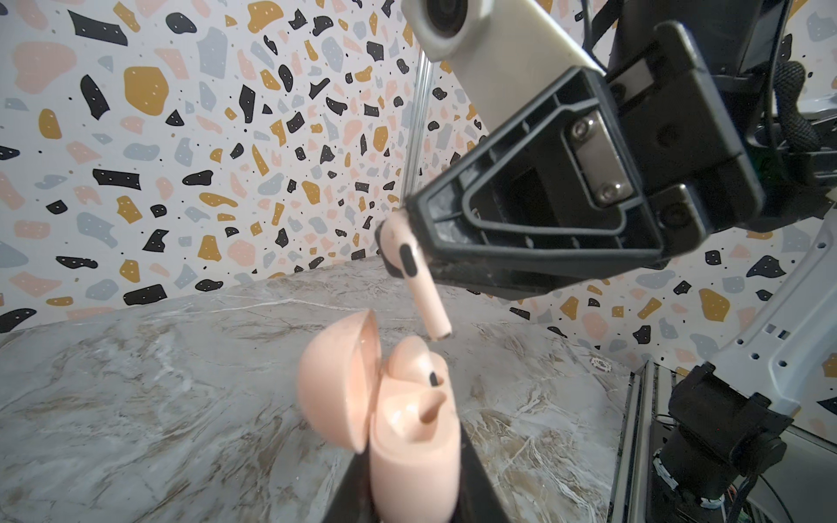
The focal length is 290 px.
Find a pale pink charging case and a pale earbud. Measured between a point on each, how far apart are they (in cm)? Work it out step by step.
Pale pink charging case: at (414, 480), depth ≈ 5.8 cm
Pale earbud: at (399, 244), depth ≈ 7.2 cm
Gap across the image ≈ 4.5 cm
Depth gap = 7.2 - 5.8 = 1.4 cm
Distance = √(gap across the image² + depth gap²) = √(4.5² + 1.4²) = 4.7 cm
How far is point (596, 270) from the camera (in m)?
0.094
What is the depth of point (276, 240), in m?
0.698
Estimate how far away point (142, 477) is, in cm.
28.4
